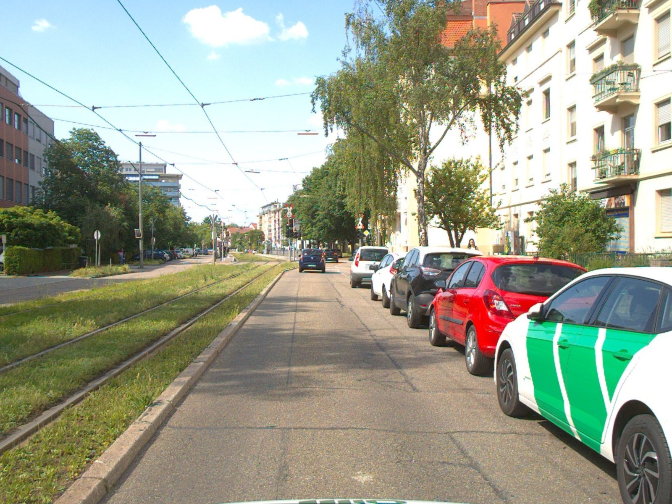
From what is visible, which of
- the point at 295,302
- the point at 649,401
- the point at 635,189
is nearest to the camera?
the point at 649,401

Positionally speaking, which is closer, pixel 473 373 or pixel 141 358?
pixel 473 373

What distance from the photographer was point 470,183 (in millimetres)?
42456

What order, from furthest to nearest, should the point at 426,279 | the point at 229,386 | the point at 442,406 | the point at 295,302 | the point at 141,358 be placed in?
1. the point at 295,302
2. the point at 426,279
3. the point at 141,358
4. the point at 229,386
5. the point at 442,406

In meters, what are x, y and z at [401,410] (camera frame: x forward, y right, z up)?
(6.42, 0.61, -1.43)

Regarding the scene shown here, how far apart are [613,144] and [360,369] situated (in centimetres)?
2567

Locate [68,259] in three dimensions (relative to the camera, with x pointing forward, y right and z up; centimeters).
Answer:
(4895, -1954, -54)

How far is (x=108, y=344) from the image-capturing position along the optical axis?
1039 cm

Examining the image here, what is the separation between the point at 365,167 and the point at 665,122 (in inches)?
636

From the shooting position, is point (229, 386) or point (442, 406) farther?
point (229, 386)

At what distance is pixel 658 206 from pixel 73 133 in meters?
60.2

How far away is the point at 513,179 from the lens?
45173 millimetres

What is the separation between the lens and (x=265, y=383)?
764 centimetres

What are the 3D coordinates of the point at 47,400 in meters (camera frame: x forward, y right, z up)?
(6.55, -2.82, -1.38)

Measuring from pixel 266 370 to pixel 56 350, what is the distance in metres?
3.29

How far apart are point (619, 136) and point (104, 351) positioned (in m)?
26.4

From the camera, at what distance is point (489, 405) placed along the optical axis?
6.72m

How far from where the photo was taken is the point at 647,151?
27564 mm

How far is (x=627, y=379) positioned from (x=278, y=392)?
378 centimetres

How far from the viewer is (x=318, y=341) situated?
11243 millimetres

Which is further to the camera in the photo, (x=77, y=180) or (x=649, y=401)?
(x=77, y=180)

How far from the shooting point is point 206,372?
8.19 m

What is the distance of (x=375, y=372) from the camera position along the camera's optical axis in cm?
864
